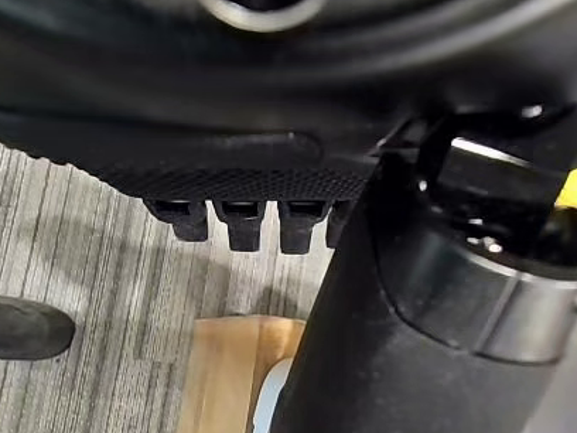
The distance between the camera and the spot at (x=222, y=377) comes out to 0.47 metres.
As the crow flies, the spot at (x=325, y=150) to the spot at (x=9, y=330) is 0.51 metres.
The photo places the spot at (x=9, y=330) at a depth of 0.45 metres.
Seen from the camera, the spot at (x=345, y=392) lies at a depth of 0.06 metres.
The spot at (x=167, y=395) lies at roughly 0.50 metres from the camera.
